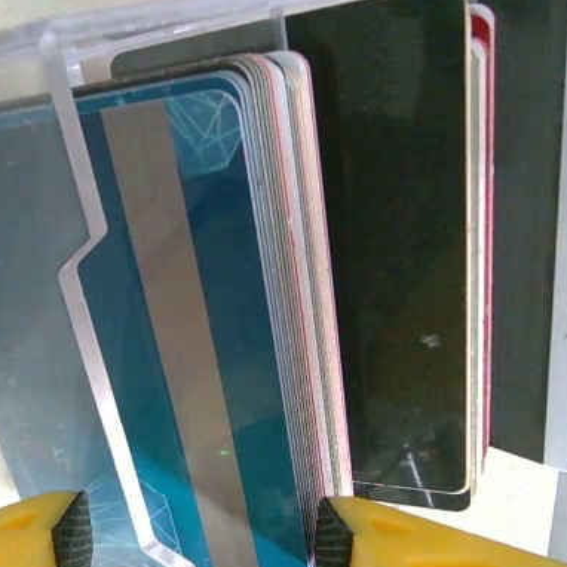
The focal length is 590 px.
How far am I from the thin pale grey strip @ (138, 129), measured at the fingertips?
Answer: About 0.061 m
